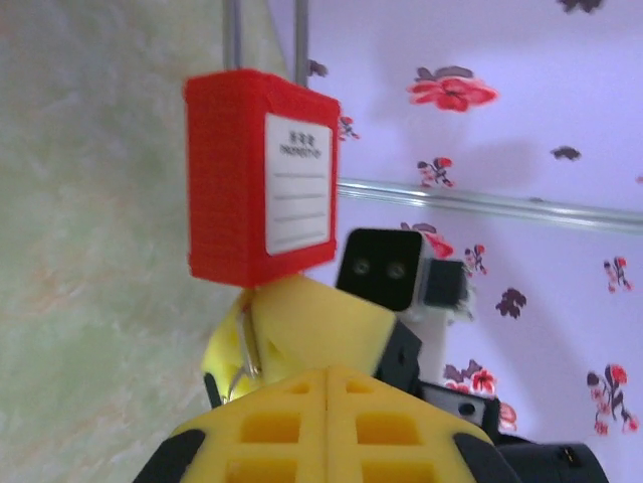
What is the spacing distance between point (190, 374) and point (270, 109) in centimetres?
37.5

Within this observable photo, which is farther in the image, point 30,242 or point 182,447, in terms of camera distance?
point 30,242

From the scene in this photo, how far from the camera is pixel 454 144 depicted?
655mm

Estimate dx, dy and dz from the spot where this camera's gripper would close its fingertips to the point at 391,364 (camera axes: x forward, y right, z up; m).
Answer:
(0.017, 0.019, -0.005)

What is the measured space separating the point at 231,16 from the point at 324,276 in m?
0.52

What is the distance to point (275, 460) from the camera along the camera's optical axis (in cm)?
5.8

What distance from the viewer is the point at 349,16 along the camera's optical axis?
47.1 centimetres

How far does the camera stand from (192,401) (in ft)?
1.34

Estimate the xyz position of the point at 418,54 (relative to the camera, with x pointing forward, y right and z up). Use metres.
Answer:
(0.502, 0.124, 0.238)

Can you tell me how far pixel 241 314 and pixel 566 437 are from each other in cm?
75.1

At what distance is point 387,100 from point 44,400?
21.29 inches

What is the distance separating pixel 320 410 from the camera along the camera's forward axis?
0.233 feet

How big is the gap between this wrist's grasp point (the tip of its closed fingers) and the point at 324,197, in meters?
0.04

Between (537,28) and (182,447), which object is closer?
(182,447)

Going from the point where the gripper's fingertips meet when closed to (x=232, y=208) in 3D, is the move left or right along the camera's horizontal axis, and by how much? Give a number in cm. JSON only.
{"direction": "left", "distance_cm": 2.0}

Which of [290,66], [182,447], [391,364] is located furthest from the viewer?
[290,66]

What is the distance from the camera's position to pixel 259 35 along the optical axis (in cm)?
43.1

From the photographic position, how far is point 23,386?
217 millimetres

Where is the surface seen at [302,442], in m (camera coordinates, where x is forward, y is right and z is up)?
(0.061, -0.003, -0.031)

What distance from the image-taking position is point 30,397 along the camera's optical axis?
0.730 feet

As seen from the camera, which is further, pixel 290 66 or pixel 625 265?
pixel 625 265

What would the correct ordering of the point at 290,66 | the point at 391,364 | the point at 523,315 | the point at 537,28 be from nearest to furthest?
the point at 391,364 < the point at 537,28 < the point at 290,66 < the point at 523,315

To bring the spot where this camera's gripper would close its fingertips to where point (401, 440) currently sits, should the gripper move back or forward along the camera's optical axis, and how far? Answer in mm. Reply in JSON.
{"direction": "back", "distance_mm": 23}

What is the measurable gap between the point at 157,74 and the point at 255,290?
25.0cm

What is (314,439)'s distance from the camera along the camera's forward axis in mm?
62

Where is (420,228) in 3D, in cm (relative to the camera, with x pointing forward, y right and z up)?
(80.1, 20.0, 2.5)

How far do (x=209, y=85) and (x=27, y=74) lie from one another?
17.4 cm
